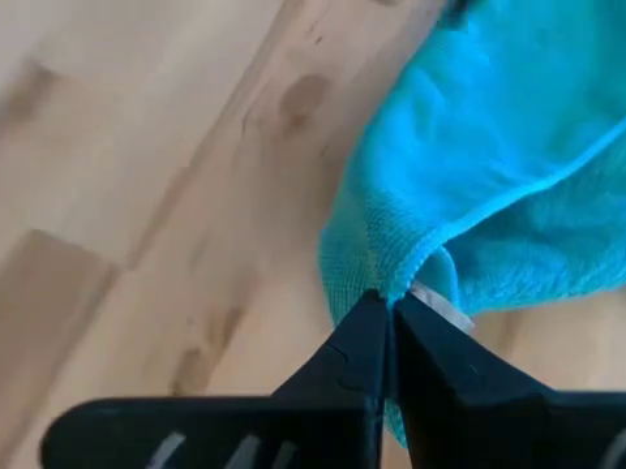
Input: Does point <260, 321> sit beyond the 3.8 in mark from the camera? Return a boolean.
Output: true
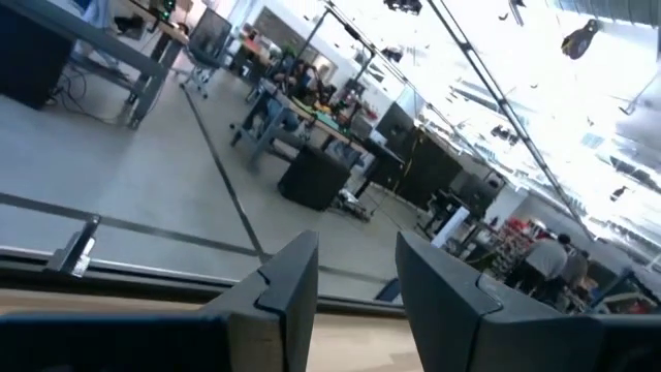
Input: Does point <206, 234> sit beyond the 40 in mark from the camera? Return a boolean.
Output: true
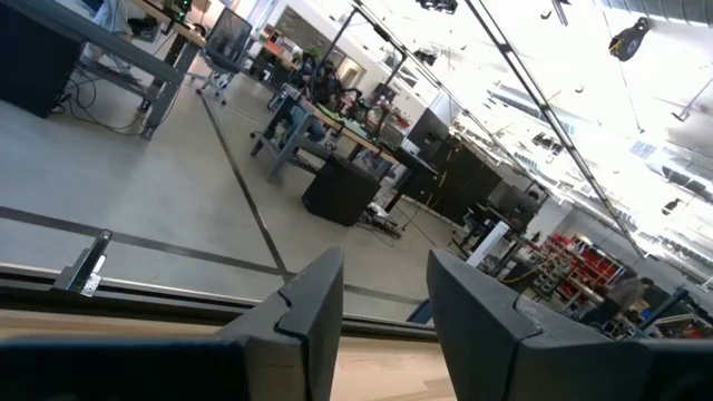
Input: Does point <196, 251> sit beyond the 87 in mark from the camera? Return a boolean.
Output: false
